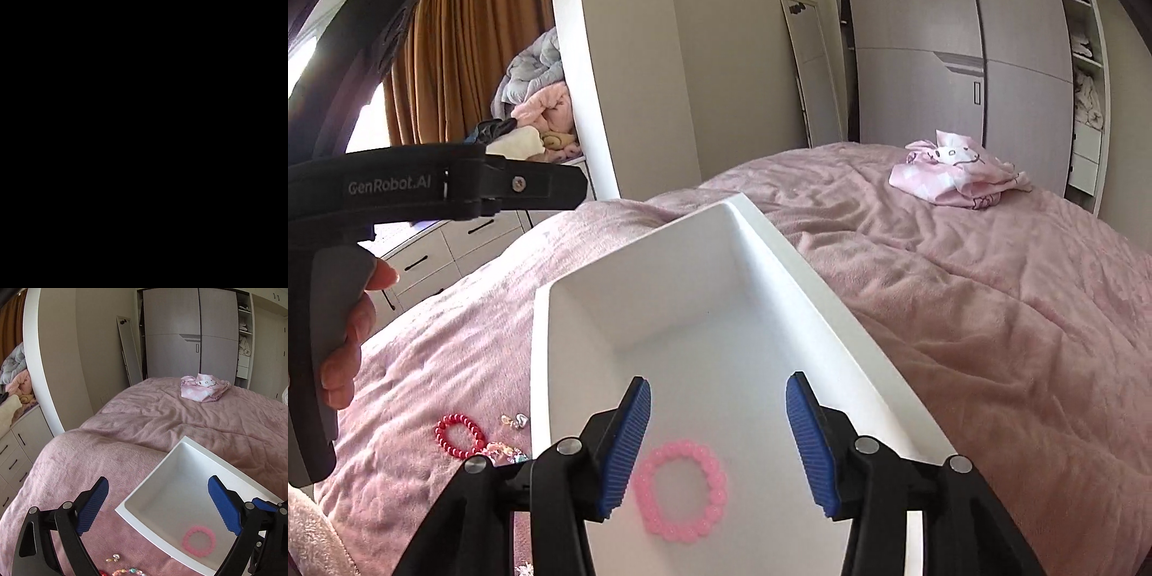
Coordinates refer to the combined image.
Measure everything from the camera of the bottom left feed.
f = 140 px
How far does the blanket @ 133,425 lie from the point of view of this shot? Measure in cm.
52.3
How far does the spot at pixel 201,500 lie from the point of view of this shot? Measure in cm.
25.6
How far does the tray @ 148,479 lie from the point of view of this shot? Measure in cm.
21.1
